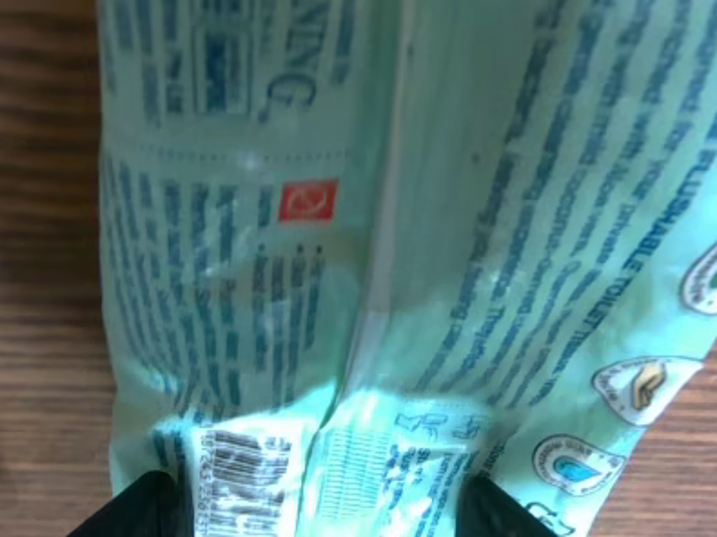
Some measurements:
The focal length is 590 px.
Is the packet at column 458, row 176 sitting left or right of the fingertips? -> I'd say right.
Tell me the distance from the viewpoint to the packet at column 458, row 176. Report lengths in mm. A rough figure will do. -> 70 mm.
